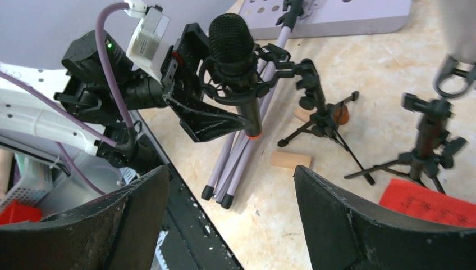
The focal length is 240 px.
Would packing the small black tripod at (422, 158) away shrink the tally of items right of the gripper in the camera's view? Yes.
If you scatter-plot the objects' pixel coordinates on matplotlib's default y-up axes without inverting them, which of the small black tripod at (422, 158) or the microphone at (233, 56) is plotted lower? The microphone.
In a mirror-image copy of the picture, is the microphone at (233, 56) farther left than the small black tripod at (422, 158)? No.
